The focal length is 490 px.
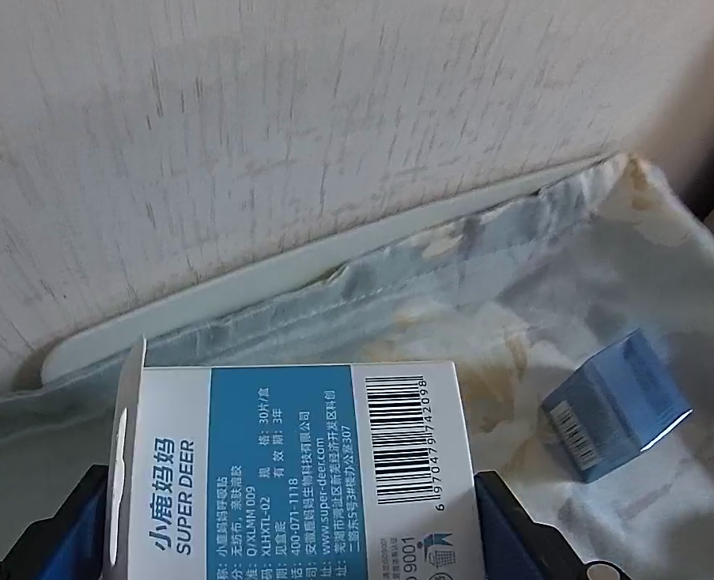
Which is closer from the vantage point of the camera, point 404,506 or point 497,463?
point 404,506

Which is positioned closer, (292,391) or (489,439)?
(292,391)

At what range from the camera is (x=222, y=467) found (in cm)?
9.9

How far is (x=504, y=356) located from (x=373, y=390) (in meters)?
0.152

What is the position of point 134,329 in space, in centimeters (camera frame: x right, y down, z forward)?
(-10.3, 1.6, 21.0)

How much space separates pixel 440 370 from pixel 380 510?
0.133 feet

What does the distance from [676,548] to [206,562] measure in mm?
246

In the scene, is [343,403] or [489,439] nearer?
[343,403]

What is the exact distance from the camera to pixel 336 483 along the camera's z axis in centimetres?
10.2

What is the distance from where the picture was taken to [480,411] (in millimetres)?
229

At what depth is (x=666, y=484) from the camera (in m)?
0.218

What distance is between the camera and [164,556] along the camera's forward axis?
85 mm

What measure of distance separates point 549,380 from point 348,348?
0.112 meters

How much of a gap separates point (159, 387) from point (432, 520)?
0.072 meters

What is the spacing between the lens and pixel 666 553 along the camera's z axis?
0.192 m

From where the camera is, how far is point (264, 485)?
99 mm

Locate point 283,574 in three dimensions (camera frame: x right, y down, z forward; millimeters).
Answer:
(-14, 59, 88)

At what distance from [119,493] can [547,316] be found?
24.9 cm

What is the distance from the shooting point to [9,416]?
0.174 m

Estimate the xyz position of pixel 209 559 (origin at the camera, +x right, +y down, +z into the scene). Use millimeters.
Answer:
(-30, 56, 87)

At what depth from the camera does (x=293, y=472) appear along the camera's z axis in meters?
0.102
